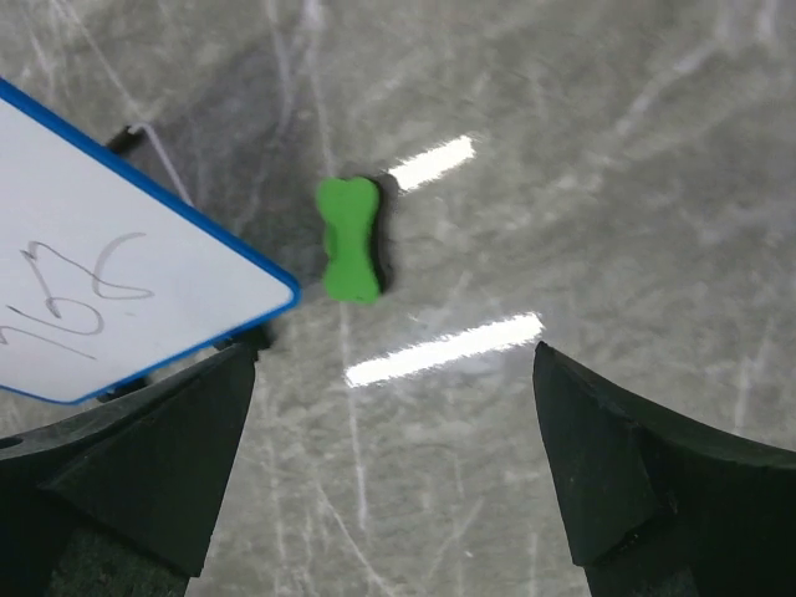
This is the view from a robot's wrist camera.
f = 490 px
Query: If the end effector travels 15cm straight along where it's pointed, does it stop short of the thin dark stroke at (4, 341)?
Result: no
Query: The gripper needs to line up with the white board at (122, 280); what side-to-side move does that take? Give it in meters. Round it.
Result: 0.16m left
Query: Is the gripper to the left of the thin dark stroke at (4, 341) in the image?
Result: no
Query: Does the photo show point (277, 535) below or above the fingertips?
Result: below
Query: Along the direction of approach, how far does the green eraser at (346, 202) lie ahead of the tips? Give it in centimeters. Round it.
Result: roughly 14cm
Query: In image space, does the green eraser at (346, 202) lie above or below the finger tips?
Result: above
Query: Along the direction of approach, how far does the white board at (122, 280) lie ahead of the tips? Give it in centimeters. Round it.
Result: roughly 11cm
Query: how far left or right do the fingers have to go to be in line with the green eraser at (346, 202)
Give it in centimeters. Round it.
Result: 3cm left
